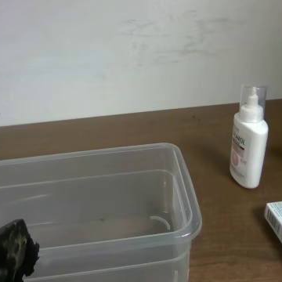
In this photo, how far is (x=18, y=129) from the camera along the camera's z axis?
619mm

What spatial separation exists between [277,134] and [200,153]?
0.16 metres

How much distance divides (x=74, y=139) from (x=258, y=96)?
374mm

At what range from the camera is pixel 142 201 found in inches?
12.29

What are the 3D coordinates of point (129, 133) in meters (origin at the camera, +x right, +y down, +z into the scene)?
(-0.023, -0.016, 0.539)

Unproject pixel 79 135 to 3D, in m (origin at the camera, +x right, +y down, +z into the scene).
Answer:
(-0.133, -0.013, 0.558)

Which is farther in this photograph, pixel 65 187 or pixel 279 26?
pixel 279 26

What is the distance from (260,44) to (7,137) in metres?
0.60

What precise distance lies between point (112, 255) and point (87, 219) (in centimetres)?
15.3

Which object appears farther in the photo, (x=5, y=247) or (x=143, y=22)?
(x=143, y=22)

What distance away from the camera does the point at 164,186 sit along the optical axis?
0.29 meters

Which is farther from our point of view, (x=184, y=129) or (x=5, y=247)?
(x=184, y=129)

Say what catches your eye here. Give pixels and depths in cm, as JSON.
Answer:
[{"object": "white pump bottle", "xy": [249, 142], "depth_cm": 31.5}]

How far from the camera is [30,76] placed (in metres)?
0.59

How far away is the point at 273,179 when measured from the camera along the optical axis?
14.27 inches

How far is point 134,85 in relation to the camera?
597 mm

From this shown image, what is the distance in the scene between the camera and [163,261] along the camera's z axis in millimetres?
196

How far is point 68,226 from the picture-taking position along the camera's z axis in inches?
13.14
